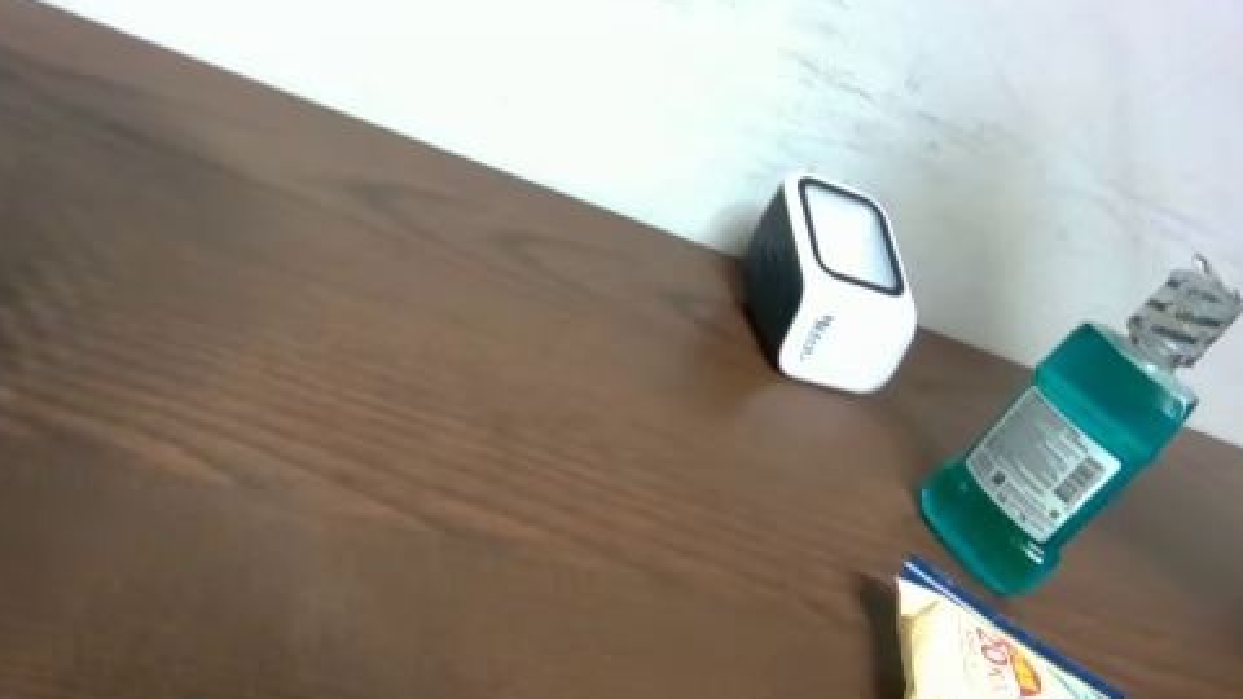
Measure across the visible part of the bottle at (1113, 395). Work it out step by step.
True size: about 17.3 cm
Edge pixels: (959, 557), (1222, 282)
Size in pixels = sqrt((1222 - 959)^2 + (557 - 282)^2) = 381 px
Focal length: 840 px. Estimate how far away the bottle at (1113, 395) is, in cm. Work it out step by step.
Distance = focal length * true size / size in pixels = 840 * 17.3 / 381 = 38.1 cm
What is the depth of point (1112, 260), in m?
0.66
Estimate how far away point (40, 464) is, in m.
0.27
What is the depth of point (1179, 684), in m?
0.45
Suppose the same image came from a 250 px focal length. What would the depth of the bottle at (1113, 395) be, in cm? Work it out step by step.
Distance = focal length * true size / size in pixels = 250 * 17.3 / 381 = 11.4 cm
